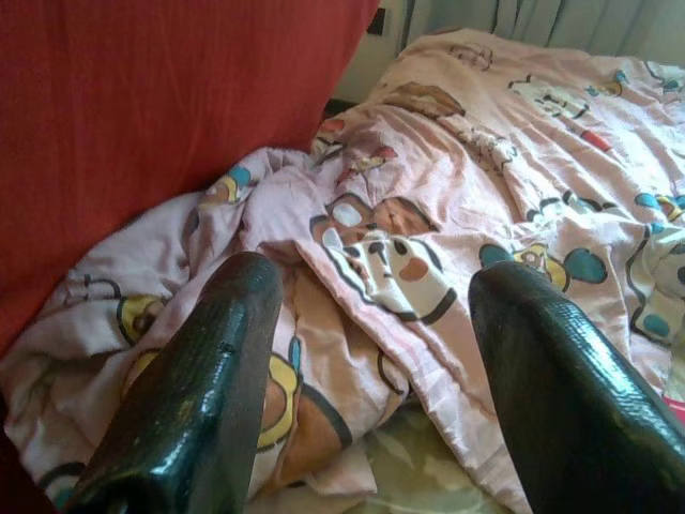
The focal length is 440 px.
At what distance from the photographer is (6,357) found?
1.113 ft

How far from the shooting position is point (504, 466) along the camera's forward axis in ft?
1.161

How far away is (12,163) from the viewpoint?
243 millimetres

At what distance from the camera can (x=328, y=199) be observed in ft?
1.977

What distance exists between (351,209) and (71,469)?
41.2 cm

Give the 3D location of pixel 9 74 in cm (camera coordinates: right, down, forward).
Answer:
(-16.4, -9.0, 21.0)

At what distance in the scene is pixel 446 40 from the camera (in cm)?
111.6

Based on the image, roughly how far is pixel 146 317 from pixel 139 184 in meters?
0.123

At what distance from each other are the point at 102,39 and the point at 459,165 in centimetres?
55.4

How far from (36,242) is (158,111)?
13.4 centimetres

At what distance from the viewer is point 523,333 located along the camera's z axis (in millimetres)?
74

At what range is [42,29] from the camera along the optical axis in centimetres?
21.4

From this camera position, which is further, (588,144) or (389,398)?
(588,144)

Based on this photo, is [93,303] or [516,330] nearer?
[516,330]

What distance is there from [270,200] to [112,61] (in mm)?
252

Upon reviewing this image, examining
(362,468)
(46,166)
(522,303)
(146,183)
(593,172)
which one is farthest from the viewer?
(593,172)

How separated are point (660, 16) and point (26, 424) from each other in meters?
1.628

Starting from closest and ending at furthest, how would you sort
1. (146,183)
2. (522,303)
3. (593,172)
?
(522,303) < (146,183) < (593,172)

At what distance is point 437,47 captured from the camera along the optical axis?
1110mm

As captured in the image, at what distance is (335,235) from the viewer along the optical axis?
1.698 ft

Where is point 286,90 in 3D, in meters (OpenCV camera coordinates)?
(-0.071, -0.208, 0.533)

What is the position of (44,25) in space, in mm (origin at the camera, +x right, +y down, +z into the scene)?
(-149, -116, 213)

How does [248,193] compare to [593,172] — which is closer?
[248,193]
